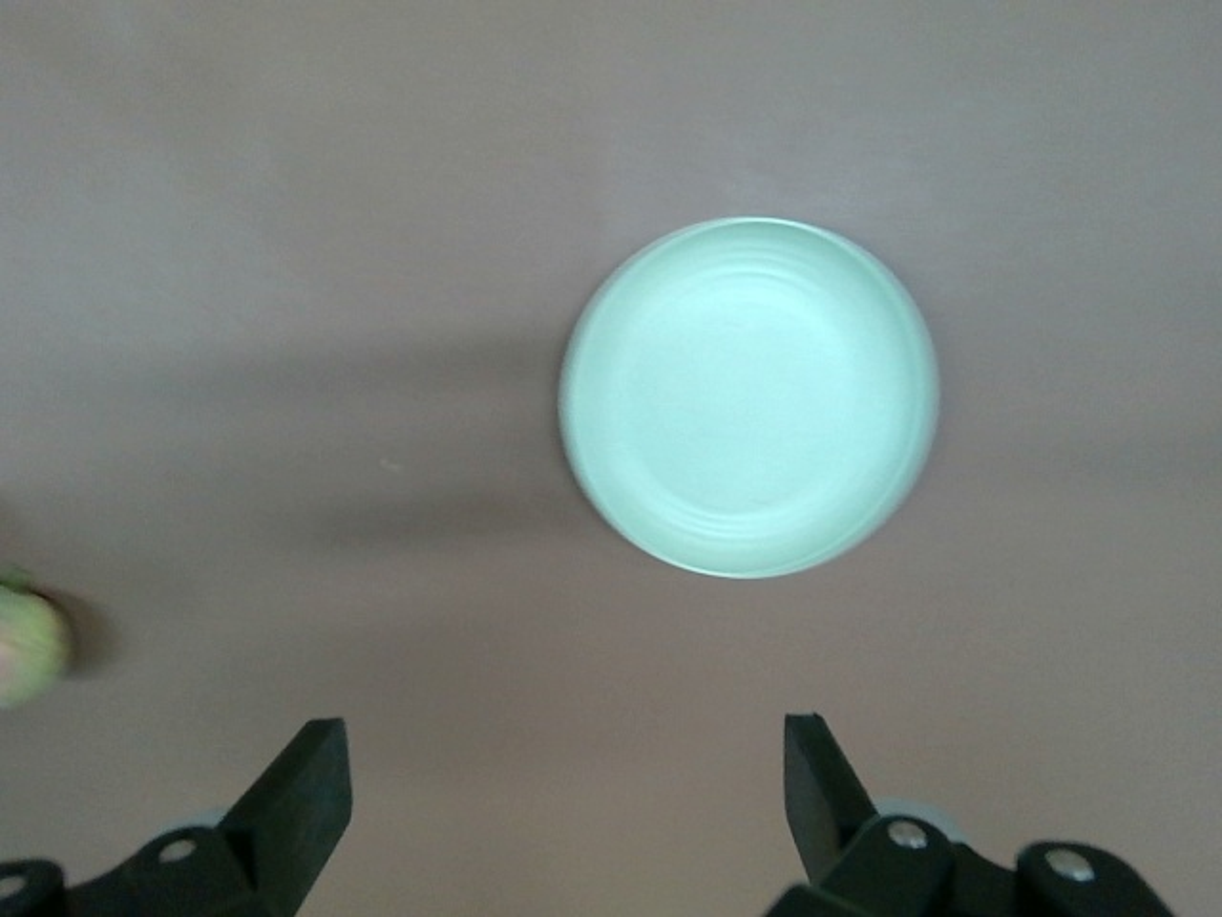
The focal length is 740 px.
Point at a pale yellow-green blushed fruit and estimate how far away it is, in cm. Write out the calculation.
Location: (35, 640)
Edges: (35, 595), (35, 696)
Apparent size = 696 - 595 = 101 px
True size ≈ 6.9 cm
Depth = focal length × true size / apparent size = 740 × 6.9 / 101 = 50.6 cm
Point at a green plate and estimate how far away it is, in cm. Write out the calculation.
Location: (749, 383)
Edges: (560, 397), (936, 397)
Apparent size = 936 - 560 = 376 px
True size ≈ 23.8 cm
Depth = focal length × true size / apparent size = 740 × 23.8 / 376 = 46.8 cm
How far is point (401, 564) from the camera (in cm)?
51.6
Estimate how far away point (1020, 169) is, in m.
0.444
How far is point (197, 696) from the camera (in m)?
0.546
